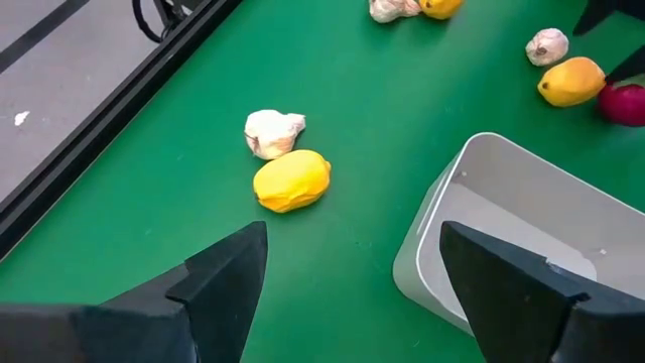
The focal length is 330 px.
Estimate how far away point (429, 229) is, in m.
0.31
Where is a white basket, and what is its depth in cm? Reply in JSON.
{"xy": [500, 191], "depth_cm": 30.5}
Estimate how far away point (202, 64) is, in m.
0.35
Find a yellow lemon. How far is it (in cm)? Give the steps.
Pixel: (571, 84)
Opposite edges: (562, 63), (581, 102)
Apparent size = sqrt((581 - 562)^2 + (102 - 63)^2) = 43 px
True size ≈ 4.8 cm
Distance from the camera = focal length * true size / apparent size = 330 * 4.8 / 43 = 36.8 cm
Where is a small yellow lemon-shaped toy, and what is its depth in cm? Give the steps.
Pixel: (292, 179)
Opposite edges: (258, 197), (330, 163)
Apparent size = sqrt((330 - 258)^2 + (197 - 163)^2) = 80 px
True size ≈ 6.8 cm
Distance from the camera = focal length * true size / apparent size = 330 * 6.8 / 80 = 28.1 cm
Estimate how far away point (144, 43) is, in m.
1.34
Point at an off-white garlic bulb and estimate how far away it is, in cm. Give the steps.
Pixel: (272, 129)
Opposite edges: (245, 134), (297, 134)
Apparent size = 297 - 245 = 52 px
True size ≈ 4.6 cm
Distance from the camera = focal length * true size / apparent size = 330 * 4.6 / 52 = 29.2 cm
